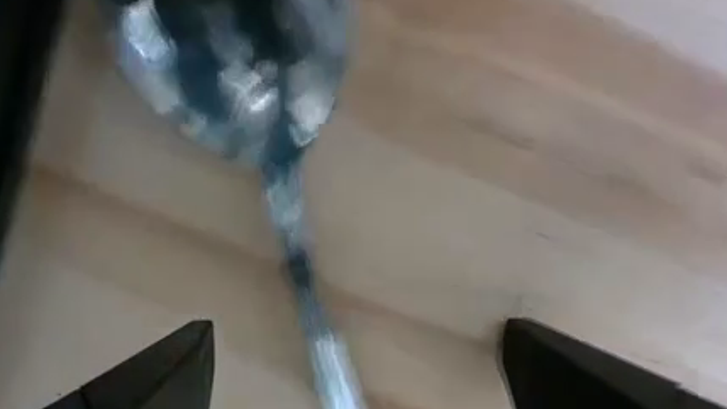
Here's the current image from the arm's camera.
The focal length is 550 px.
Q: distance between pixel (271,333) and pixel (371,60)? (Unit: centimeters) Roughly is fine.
6cm

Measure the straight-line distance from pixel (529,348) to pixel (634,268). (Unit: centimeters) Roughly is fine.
3cm

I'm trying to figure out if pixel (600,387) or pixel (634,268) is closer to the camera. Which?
Pixel (600,387)

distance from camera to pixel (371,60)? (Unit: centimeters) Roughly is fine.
10cm

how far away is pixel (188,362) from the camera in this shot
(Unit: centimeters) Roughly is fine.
8cm

